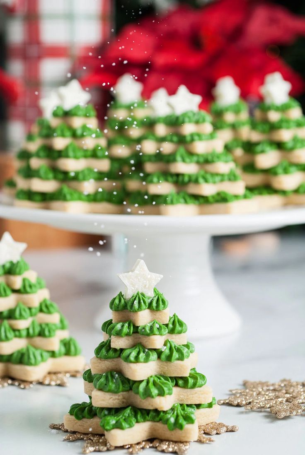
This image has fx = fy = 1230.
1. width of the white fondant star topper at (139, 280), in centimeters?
I'd put it at 2.1 centimeters.
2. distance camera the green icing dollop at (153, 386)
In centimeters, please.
Approximately 62.6 centimeters.
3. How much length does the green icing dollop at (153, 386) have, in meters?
I'd put the green icing dollop at (153, 386) at 0.020 meters.
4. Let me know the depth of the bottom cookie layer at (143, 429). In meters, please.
Estimated at 0.630 meters.
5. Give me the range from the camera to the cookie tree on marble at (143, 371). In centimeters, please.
Close to 62.7 centimeters.
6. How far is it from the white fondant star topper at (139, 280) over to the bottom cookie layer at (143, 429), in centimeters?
Roughly 7.8 centimeters in a straight line.
